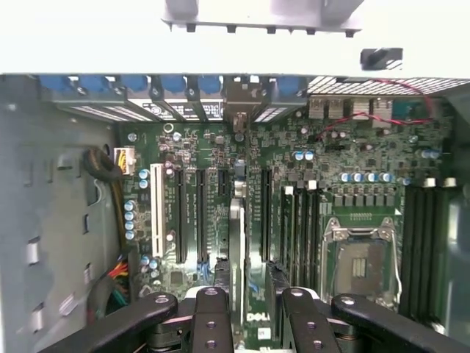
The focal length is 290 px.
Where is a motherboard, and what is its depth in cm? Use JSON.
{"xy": [312, 187], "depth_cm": 26.2}
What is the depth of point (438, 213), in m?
0.287
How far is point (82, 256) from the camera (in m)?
0.213
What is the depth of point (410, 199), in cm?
28.4
